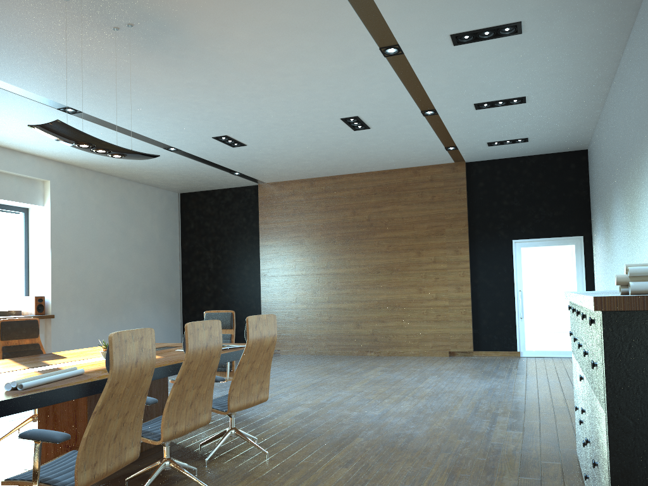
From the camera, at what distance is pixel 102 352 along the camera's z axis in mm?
4635

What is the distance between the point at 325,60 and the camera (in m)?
5.87

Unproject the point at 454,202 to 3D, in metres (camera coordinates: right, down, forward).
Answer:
(2.51, -1.28, 10.75)

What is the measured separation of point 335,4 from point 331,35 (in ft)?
1.90

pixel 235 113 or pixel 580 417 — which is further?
pixel 235 113

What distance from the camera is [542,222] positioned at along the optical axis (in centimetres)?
1027

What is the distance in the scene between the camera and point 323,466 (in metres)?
4.15

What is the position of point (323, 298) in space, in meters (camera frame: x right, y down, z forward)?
(-0.02, 0.61, 11.64)

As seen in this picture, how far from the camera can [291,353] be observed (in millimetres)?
11824

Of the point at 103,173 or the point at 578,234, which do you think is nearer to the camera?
the point at 578,234

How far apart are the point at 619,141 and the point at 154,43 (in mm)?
5175

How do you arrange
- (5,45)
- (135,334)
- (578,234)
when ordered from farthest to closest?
(578,234)
(5,45)
(135,334)

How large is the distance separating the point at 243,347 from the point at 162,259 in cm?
784

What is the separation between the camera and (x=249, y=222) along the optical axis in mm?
12419

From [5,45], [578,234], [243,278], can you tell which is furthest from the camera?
[243,278]

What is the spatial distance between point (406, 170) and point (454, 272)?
2225 millimetres

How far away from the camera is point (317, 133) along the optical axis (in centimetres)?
853

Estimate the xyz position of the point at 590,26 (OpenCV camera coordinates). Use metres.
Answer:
(2.51, -2.28, 5.28)

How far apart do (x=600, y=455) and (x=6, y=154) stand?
30.5 ft

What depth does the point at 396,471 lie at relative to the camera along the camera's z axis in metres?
3.98

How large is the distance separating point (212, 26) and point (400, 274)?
22.7ft

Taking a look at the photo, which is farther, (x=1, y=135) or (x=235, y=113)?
(x=1, y=135)

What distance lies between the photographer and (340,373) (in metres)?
8.95
